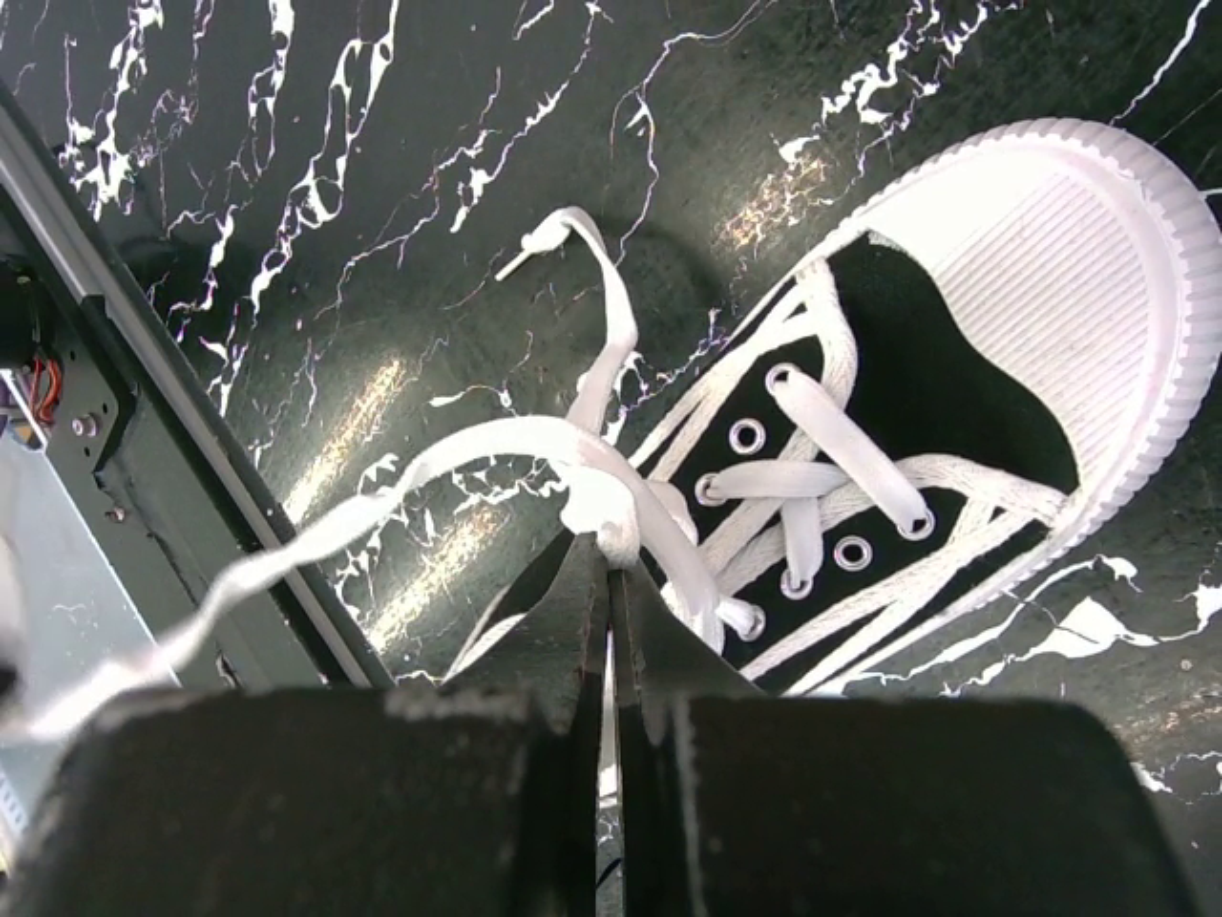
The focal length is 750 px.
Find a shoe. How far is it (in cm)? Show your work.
Pixel: (965, 381)
Endpoints: (825, 242), (1060, 555)
Size in the image = √((1060 - 825)² + (555 - 242)²) = 391 px
Actual size ≈ 9.2 cm
Depth = focal length · actual size / size in the image = 750 · 9.2 / 391 = 17.6 cm
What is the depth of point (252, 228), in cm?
34.0
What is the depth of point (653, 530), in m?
0.155
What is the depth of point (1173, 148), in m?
0.170
